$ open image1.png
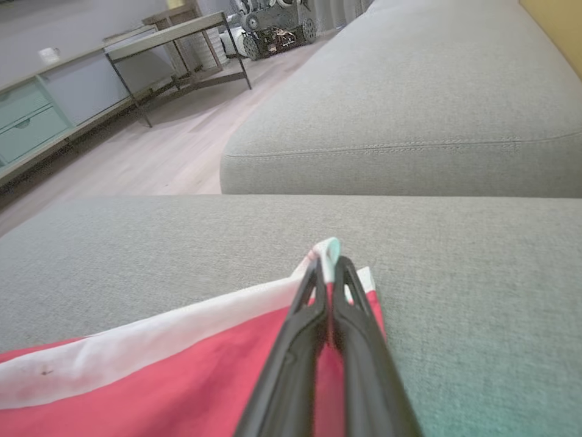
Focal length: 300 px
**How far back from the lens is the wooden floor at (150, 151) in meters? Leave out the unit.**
1.763

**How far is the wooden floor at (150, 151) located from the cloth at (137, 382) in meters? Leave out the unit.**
1.818

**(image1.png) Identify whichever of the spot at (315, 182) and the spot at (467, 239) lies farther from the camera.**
spot at (315, 182)

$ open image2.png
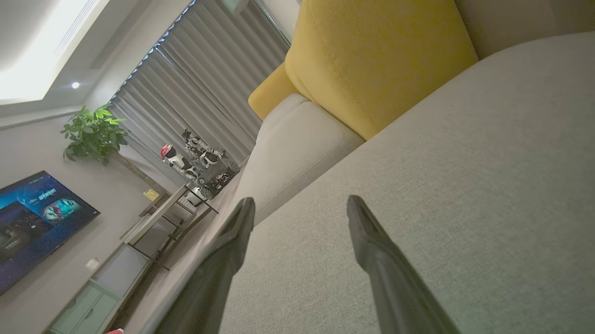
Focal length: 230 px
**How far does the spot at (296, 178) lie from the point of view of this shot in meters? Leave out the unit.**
0.678

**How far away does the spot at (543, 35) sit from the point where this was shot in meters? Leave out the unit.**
0.374

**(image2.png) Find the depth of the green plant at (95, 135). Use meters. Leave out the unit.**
2.869

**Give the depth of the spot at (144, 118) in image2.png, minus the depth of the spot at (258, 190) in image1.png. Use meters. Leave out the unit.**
3.155

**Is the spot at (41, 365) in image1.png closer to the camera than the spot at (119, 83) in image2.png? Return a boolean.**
True

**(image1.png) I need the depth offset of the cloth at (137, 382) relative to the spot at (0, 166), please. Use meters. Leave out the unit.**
-1.615

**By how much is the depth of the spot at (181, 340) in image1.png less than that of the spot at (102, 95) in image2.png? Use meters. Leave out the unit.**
3.282

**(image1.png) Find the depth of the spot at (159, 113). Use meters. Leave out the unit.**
2.356

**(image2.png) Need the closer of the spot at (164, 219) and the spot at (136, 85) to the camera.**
spot at (164, 219)

